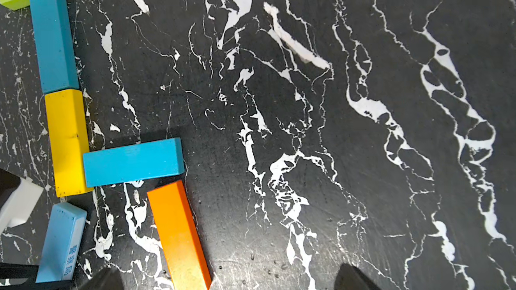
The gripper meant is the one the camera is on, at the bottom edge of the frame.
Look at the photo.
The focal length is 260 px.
| the light-blue block at (145, 160) lateral position vs fingertips | 7 centimetres to the left. |
| sensor-to-orange block at (169, 203) distance | 22 centimetres. |
| left or right from the gripper to the orange block at (169, 203) | Left. |
